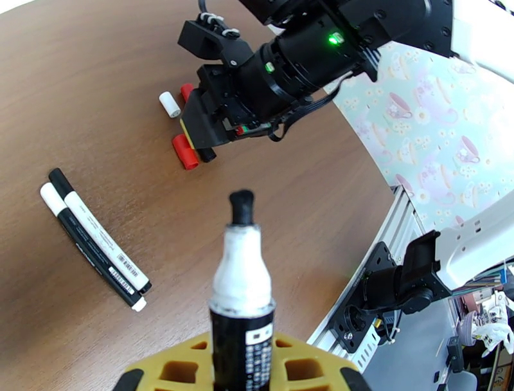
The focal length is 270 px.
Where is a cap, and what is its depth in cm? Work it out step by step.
Location: (184, 151)
Opposite edges: (176, 136), (194, 168)
Size in pixels = sqrt((194 - 176)^2 + (168 - 136)^2) = 37 px
Physical size: about 4.0 cm
Distance = focal length * physical size / size in pixels = 270 * 4.0 / 37 = 29.2 cm
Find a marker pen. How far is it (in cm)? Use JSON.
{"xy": [120, 260], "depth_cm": 21.1}
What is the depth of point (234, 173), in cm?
32.2
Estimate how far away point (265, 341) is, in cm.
5.3
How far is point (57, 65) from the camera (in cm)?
24.5
